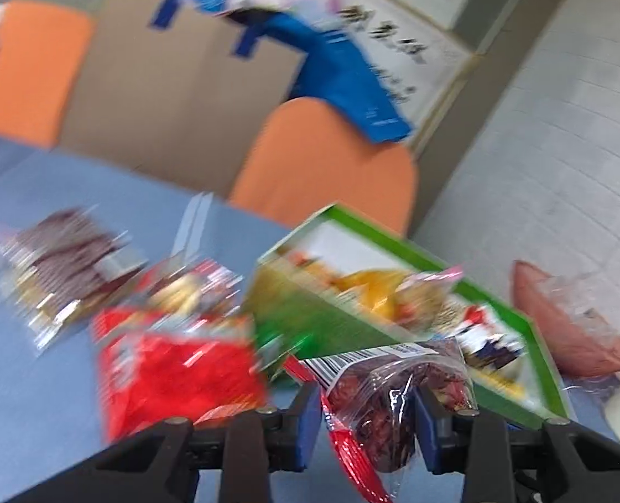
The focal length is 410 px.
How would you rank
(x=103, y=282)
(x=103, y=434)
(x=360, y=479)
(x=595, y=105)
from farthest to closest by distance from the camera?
(x=595, y=105), (x=103, y=282), (x=103, y=434), (x=360, y=479)

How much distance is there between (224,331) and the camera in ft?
0.764

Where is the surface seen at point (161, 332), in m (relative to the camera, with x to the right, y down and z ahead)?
(-0.084, 0.043, 0.217)

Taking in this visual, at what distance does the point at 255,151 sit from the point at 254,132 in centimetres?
10.7

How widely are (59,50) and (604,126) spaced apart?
3.709ft

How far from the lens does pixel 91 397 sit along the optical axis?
0.192 metres

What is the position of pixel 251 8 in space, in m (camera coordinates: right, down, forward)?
(-0.124, -0.460, 0.677)

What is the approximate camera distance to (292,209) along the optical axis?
2.446 feet

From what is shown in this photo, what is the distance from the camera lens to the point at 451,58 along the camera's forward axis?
3.197ft

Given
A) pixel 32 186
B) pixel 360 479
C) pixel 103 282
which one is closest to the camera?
pixel 360 479

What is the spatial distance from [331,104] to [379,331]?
0.573 metres

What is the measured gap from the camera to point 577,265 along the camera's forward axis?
0.687 metres

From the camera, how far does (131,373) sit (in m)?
0.189

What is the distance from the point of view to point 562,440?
71 mm

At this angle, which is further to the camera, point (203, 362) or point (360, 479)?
point (203, 362)

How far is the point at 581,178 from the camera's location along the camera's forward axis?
2.387 ft

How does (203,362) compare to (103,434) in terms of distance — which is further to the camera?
(203,362)

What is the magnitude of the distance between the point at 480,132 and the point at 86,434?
117.2 cm

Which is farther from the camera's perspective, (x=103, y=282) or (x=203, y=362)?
(x=103, y=282)

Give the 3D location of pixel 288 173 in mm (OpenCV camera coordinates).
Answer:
(-40, -139, 728)

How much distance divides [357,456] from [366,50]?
1.020 metres

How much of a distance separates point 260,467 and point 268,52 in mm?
795

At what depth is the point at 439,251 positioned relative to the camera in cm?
110.3
